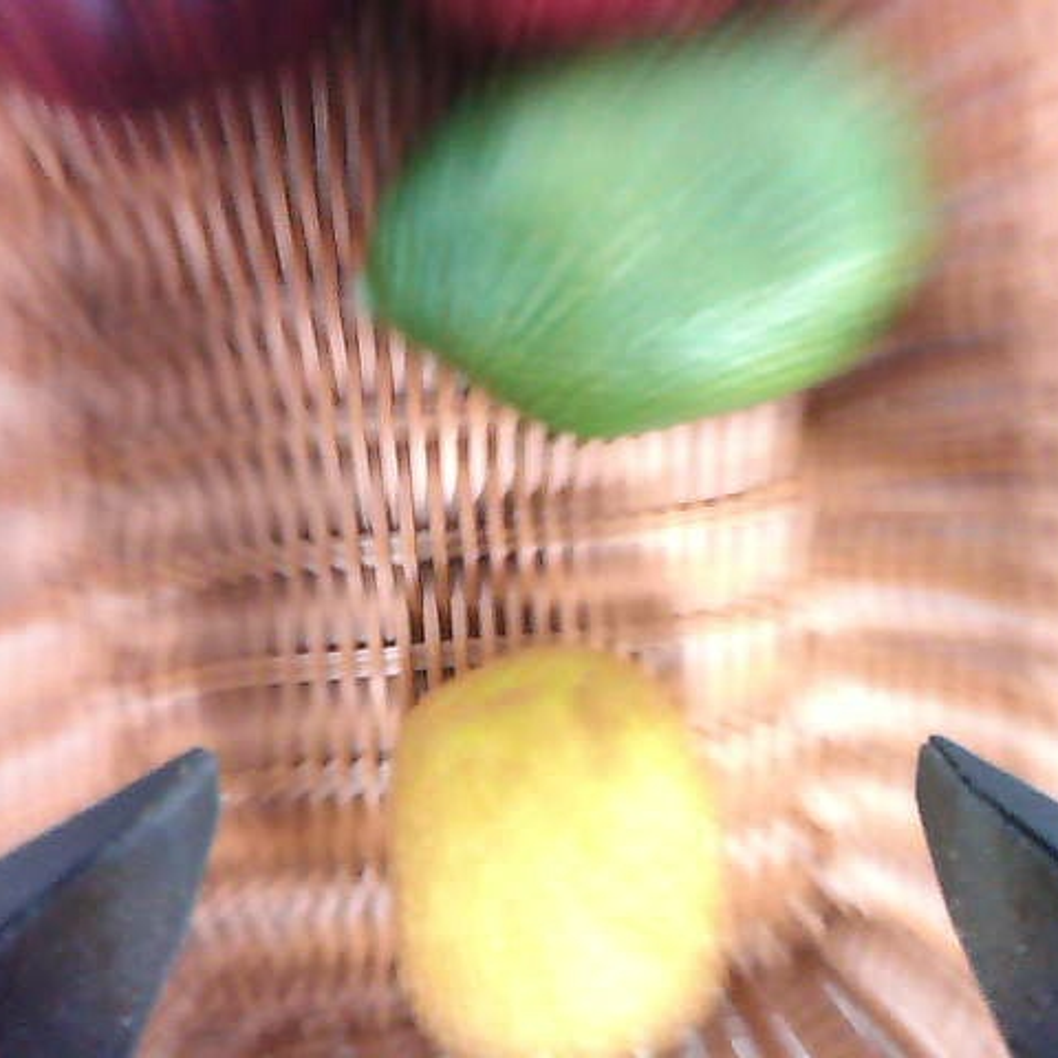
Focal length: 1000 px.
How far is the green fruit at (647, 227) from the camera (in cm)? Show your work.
Real size ≈ 5.9 cm
Edges: (608, 53), (692, 420)
Size in the image = √((692 - 608)² + (420 - 53)²) = 376 px
Depth = focal length · real size / size in the image = 1000 · 5.9 / 376 = 15.7 cm
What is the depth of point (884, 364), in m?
0.178
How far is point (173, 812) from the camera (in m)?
0.110
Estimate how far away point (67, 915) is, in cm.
9.2
